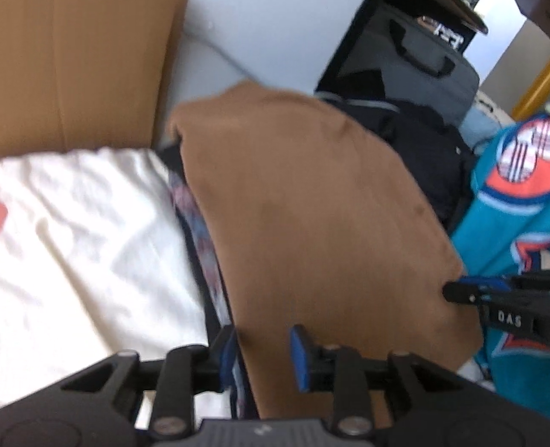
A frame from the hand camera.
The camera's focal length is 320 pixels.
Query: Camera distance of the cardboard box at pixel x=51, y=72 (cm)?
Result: 25cm
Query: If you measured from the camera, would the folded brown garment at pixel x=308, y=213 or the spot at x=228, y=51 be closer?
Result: the folded brown garment at pixel x=308, y=213
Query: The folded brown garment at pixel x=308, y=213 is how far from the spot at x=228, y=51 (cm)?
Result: 26cm
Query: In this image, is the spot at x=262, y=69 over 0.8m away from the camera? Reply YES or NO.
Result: NO
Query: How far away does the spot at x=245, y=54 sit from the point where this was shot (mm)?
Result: 371mm
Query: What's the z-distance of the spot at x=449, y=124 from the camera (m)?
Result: 0.55m
